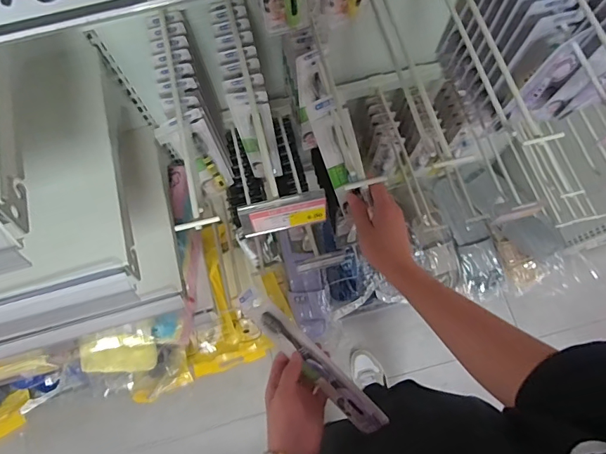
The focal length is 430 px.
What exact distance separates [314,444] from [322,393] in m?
0.072

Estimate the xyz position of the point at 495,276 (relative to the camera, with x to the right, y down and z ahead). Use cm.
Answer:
(57.8, 14.9, 129.7)

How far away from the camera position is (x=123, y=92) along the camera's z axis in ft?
2.186

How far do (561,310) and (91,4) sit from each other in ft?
5.769

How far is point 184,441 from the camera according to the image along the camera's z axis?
1457 millimetres

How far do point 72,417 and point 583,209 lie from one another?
1550 millimetres

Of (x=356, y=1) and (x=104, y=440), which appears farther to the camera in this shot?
(x=104, y=440)

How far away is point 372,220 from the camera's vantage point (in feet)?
1.818

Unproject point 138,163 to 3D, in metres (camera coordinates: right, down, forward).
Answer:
(-0.276, -0.107, 0.722)

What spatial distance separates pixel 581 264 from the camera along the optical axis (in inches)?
47.29

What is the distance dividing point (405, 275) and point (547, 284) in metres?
0.930

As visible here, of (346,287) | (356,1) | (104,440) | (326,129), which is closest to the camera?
(356,1)

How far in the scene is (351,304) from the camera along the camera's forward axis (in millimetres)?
1287

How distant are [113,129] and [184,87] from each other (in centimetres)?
13.5

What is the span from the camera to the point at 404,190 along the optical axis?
1.268m

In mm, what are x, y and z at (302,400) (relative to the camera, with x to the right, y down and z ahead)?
(0, 203, 504)

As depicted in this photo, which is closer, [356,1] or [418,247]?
[356,1]

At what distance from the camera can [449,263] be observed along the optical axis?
1.293 m

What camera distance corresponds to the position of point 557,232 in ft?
4.079

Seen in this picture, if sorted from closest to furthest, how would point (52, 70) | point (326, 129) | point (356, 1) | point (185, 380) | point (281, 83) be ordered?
point (356, 1)
point (326, 129)
point (52, 70)
point (281, 83)
point (185, 380)

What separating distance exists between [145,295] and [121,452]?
3.485ft

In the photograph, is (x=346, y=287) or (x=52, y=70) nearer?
(x=52, y=70)

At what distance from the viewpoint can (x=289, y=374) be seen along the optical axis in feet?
1.675
